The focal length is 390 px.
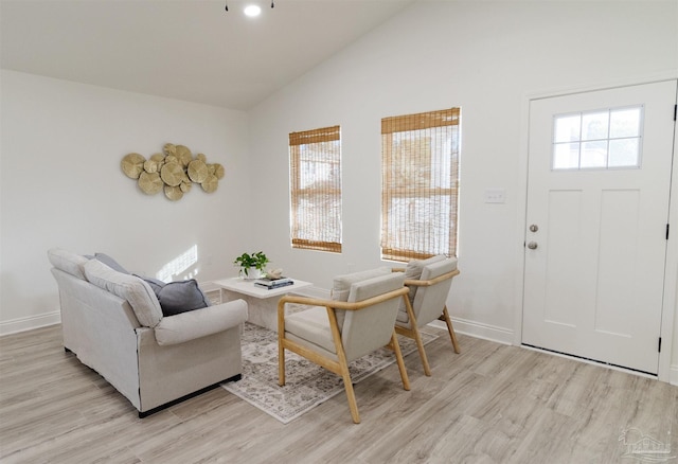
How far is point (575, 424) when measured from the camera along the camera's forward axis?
2.30 m

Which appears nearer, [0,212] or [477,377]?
[477,377]

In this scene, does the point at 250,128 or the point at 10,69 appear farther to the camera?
the point at 250,128

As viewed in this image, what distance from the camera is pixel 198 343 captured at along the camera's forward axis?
2.56 metres

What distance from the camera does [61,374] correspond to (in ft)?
9.79

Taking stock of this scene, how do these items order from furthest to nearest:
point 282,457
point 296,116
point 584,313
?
point 296,116 > point 584,313 > point 282,457

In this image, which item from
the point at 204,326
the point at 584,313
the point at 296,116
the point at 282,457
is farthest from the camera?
the point at 296,116

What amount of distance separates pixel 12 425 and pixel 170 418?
0.92 meters

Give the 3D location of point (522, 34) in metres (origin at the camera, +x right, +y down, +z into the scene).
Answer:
(1.55, -1.66, 3.28)

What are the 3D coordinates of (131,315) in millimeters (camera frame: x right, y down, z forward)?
(-1215, 488, 2285)

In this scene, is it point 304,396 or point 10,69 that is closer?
point 304,396

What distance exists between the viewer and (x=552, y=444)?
2.12 meters

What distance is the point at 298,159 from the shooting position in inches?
207

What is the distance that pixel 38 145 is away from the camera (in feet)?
13.0

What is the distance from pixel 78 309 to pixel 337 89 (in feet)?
11.4

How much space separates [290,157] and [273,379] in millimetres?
3274

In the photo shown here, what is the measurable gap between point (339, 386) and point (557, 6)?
11.0 feet

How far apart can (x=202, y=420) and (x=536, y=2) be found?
3.96 metres

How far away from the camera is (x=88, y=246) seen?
4.36 meters

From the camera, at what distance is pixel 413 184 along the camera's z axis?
4.11 meters

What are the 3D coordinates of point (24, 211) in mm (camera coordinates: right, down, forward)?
(-3146, -207, 3902)

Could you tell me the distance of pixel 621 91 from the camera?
2.86 meters

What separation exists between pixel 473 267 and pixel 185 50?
3589mm
